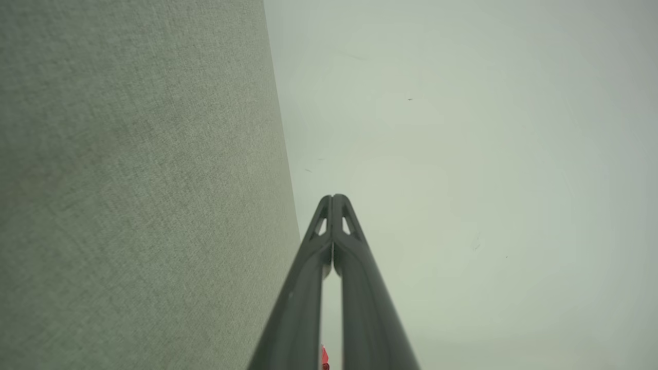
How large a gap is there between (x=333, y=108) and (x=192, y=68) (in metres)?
0.356

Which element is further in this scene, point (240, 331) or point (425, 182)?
point (425, 182)

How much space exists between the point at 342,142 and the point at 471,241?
1.323 feet

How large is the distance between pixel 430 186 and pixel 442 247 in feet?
0.572

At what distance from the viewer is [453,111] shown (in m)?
0.501

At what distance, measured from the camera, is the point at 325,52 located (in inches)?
19.53

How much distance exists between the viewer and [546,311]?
0.673m

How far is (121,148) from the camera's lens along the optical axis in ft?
0.455

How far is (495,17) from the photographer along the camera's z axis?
408 mm

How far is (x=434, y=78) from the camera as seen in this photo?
47.7 cm

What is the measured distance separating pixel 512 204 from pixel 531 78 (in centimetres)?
27.0

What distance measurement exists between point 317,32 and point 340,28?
4.6 cm

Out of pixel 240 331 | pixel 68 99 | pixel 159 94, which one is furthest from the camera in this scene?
pixel 240 331

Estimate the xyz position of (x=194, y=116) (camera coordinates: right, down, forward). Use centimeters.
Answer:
(-11.4, -6.8, 20.3)

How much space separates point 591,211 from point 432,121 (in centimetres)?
43.4

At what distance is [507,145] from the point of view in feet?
1.694

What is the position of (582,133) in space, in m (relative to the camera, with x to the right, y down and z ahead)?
(0.505, -0.131, 0.477)

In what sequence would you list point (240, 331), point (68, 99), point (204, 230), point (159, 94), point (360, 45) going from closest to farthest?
1. point (68, 99)
2. point (159, 94)
3. point (204, 230)
4. point (240, 331)
5. point (360, 45)

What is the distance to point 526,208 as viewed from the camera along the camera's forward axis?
0.567m

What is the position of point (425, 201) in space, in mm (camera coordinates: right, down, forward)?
(221, 8, 584)

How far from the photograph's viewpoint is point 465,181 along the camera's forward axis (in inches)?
21.96

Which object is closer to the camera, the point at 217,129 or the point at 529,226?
the point at 217,129

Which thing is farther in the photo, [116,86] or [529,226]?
[529,226]
